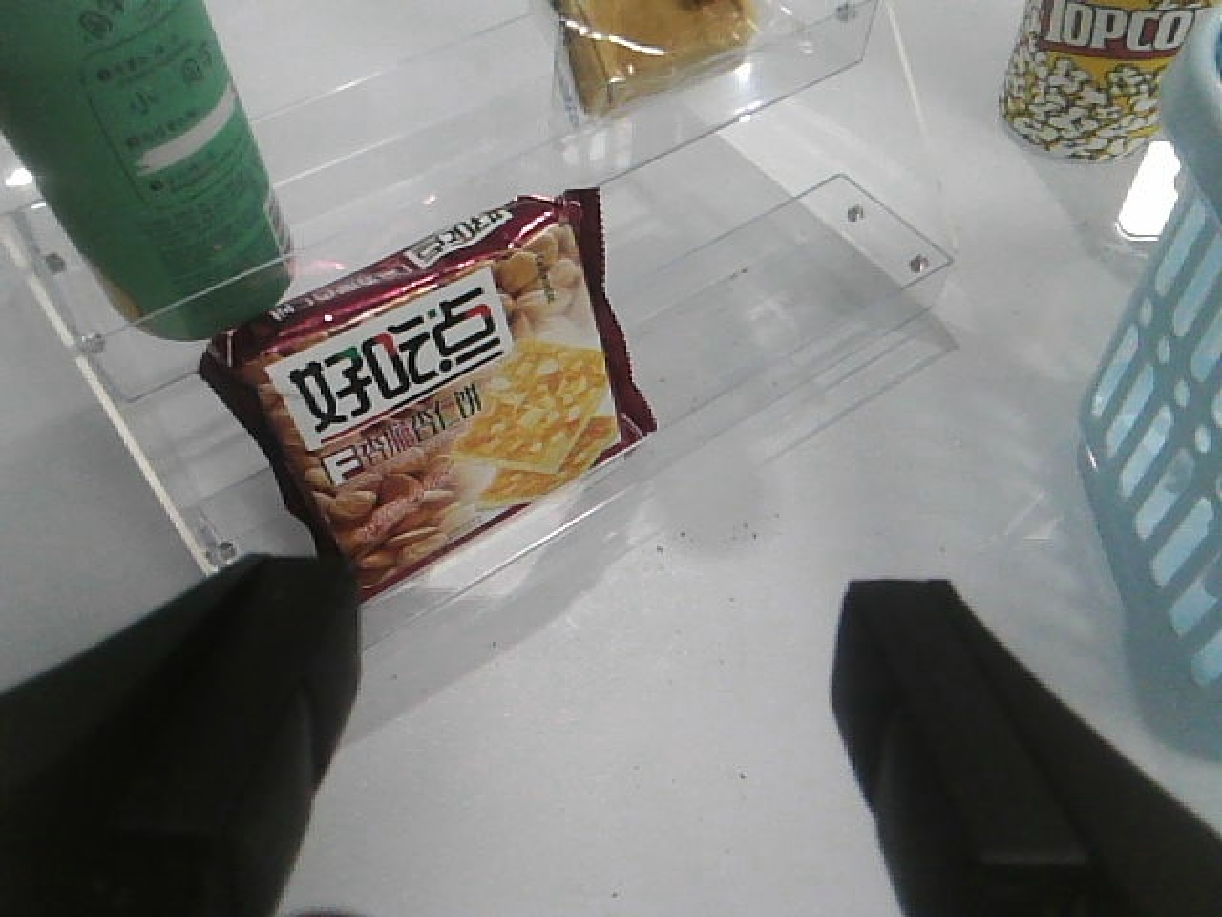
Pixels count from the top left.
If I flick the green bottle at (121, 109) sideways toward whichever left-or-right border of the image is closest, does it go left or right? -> left
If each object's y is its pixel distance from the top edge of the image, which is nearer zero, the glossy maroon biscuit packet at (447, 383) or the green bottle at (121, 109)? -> the green bottle
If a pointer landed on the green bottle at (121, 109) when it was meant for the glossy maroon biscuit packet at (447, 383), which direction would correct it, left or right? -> right
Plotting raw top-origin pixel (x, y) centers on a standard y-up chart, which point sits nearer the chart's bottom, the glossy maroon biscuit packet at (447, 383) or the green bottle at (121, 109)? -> the green bottle
